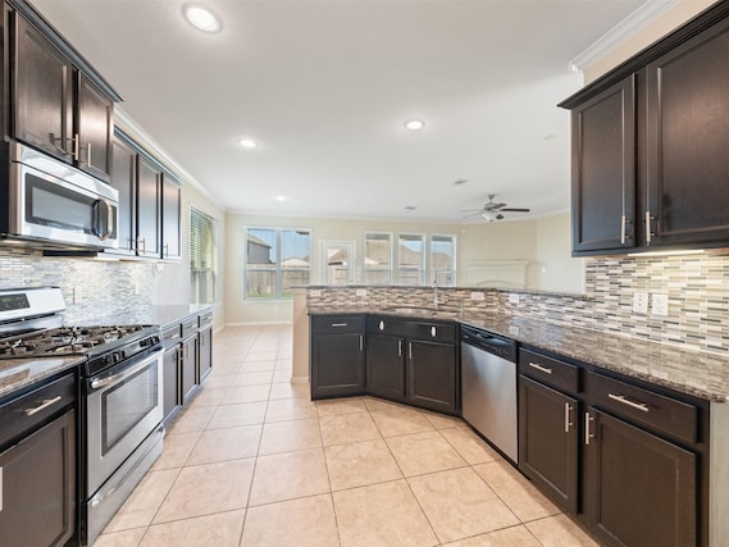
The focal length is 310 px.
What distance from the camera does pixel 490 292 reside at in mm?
3019

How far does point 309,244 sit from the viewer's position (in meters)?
7.56

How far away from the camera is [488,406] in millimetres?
2233

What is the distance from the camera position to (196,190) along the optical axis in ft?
16.5

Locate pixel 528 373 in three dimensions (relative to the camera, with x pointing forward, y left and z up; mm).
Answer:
(1846, -997, -606)

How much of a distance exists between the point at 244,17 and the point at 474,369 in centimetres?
272

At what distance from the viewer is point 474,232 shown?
870 centimetres

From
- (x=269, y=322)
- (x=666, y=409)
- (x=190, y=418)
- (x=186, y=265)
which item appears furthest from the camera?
(x=269, y=322)

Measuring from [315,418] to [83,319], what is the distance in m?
2.00

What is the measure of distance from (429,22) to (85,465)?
2827mm

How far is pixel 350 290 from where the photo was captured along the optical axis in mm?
3575

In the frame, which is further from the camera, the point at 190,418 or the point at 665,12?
the point at 190,418

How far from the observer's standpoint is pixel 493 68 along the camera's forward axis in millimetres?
2088

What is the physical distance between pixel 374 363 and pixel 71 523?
7.22 feet

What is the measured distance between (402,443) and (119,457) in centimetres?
176

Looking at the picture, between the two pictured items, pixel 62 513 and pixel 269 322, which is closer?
pixel 62 513

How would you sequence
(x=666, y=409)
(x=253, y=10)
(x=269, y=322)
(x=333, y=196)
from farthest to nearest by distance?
1. (x=269, y=322)
2. (x=333, y=196)
3. (x=253, y=10)
4. (x=666, y=409)

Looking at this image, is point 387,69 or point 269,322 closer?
point 387,69

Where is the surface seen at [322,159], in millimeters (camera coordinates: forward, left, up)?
(3860, 521, 1425)

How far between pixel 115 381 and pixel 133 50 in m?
1.99

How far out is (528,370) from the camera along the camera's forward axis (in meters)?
1.84

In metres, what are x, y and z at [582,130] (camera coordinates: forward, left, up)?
(1.82, -1.31, 0.86)

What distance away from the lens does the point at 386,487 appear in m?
1.86
